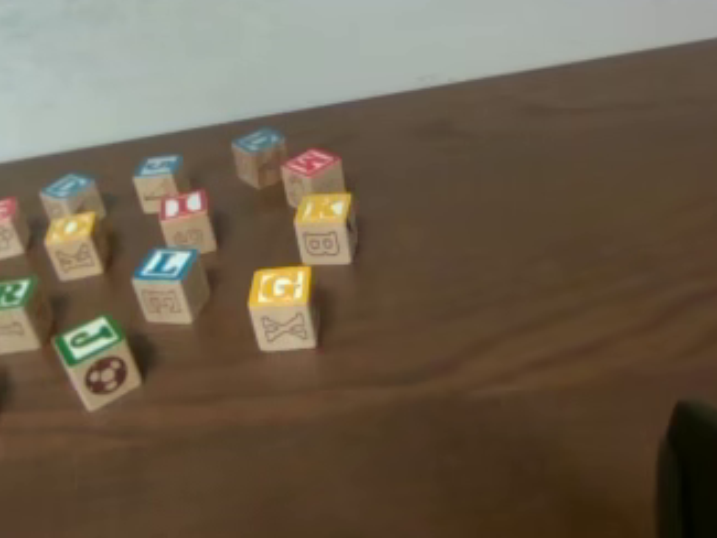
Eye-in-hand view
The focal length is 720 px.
In the gripper's forward direction, the gap from the tips to the cube at (100,364) measures 21.1 cm.
The lateral shift required before the jaws line up with the cube at (100,364) is 8.9 cm left.
